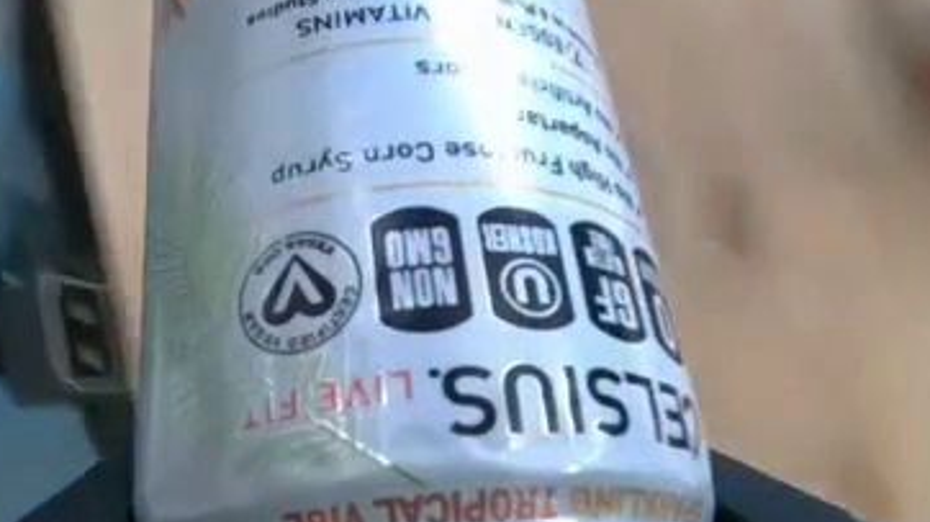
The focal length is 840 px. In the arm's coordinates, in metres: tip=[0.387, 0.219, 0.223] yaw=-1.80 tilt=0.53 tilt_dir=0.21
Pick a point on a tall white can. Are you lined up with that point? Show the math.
Tall white can: at (425, 484)
Where the gripper would land: (427, 452)
Gap right in the picture: about 0.007 m
Gap up in the picture: about 0.000 m
Picture right, in the arm's axes = (cos(yaw), sin(yaw)) = (cos(-1.80), sin(-1.80)) = (-0.227, -0.974)
Picture up, in the arm's axes = (-sin(yaw), cos(yaw)) = (0.974, -0.227)
Move = gap right * picture right + gap up * picture up = 0.007 * (-0.227, -0.974) + 0.000 * (0.974, -0.227) = (-0.002, -0.007) m
Target = tip + move = (0.387, 0.219) + (-0.002, -0.007) = (0.385, 0.212) m
Length of the move = sqrt((-0.002)^2 + (-0.007)^2) = 0.007 m
Lined up (within 0.02 m)? 0.007 < 0.02, so yes
